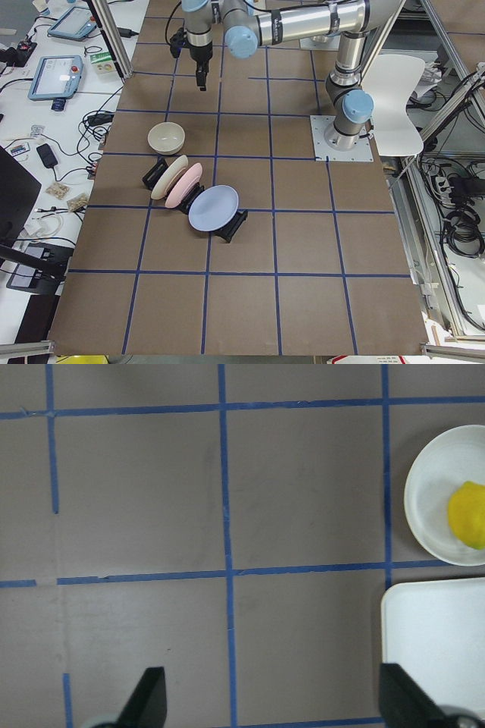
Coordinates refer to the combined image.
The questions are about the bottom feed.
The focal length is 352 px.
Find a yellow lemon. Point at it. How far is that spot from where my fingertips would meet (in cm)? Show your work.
Where the fingertips would meet: at (270, 673), depth ~ 16.0 cm
Yellow lemon: at (467, 515), depth ~ 47.5 cm
Ahead = object depth - fingertip depth = 47.5 - 16.0 = 31.5 cm
Right of the fingertips ~ 29.1 cm
Down from the fingertips ~ -9.9 cm
Straight-line distance = sqrt(ahead**2 + right**2 + down**2) = sqrt(31.5**2 + 29.1**2 + (-9.9)**2) = 44.0 cm
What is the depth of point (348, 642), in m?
0.533
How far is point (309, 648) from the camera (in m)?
0.532
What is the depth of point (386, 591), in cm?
53.0
